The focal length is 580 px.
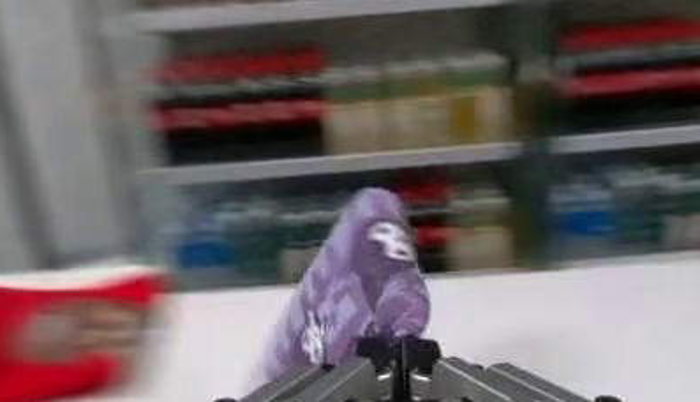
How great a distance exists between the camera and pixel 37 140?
191.1 cm

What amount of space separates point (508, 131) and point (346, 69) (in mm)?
413

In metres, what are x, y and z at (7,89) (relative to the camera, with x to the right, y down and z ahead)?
(-1.076, -0.352, 1.842)

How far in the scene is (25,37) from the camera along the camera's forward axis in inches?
70.97

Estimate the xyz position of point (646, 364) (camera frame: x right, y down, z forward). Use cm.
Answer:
(25.6, 14.1, 49.0)

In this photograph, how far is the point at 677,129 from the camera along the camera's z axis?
1354 millimetres

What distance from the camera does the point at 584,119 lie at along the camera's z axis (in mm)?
1393

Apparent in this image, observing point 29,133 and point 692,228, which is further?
point 29,133

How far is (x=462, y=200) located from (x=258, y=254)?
0.53 metres

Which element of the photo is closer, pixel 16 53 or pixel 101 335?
pixel 101 335

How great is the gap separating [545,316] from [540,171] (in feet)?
2.67

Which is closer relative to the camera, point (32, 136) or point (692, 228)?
point (692, 228)

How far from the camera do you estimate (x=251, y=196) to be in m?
1.54

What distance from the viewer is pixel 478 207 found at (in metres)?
1.45

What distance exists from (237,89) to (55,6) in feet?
2.79

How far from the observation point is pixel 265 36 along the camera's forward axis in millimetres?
1559

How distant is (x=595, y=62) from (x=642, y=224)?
438mm

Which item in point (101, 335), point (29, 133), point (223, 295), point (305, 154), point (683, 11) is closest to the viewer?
point (101, 335)

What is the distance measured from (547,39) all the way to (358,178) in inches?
24.30

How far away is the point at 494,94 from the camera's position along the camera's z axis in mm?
1361

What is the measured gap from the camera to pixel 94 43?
119.2 cm

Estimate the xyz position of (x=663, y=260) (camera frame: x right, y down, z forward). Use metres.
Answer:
(0.799, 0.150, 1.443)

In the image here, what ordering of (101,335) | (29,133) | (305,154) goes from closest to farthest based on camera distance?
(101,335), (305,154), (29,133)
